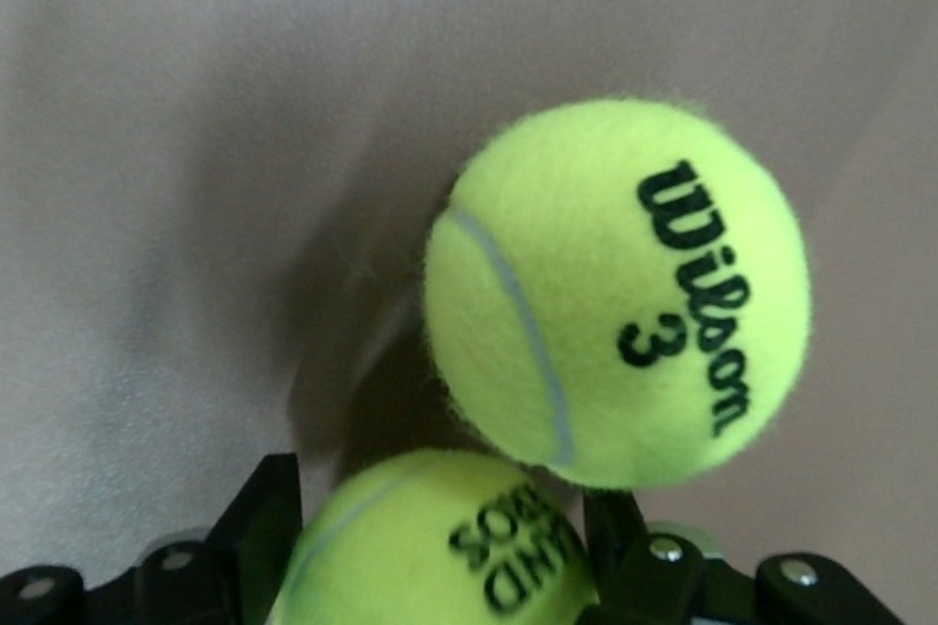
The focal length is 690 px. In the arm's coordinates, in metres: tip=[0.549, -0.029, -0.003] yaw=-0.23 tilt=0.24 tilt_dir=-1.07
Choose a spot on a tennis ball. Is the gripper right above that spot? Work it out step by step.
Tennis ball: at (617, 299)
Going straight down, the gripper lands at: (439, 468)
Error right in the picture: about 0.020 m
Error up in the picture: about 0.068 m
Picture right, in the arm's axes = (cos(yaw), sin(yaw)) = (cos(-0.23), sin(-0.23)) = (0.974, -0.228)
Picture up, in the arm's axes = (-sin(yaw), cos(yaw)) = (0.228, 0.974)
Move = error right * picture right + error up * picture up = 0.020 * (0.974, -0.228) + 0.068 * (0.228, 0.974) = (0.035, 0.062) m
New position = tip + move = (0.549, -0.029) + (0.035, 0.062) = (0.584, 0.033) m
Length of the move = sqrt(0.035^2 + 0.062^2) = 0.071 m
Lined up (within 0.02 m)? 0.071 >= 0.02, so no
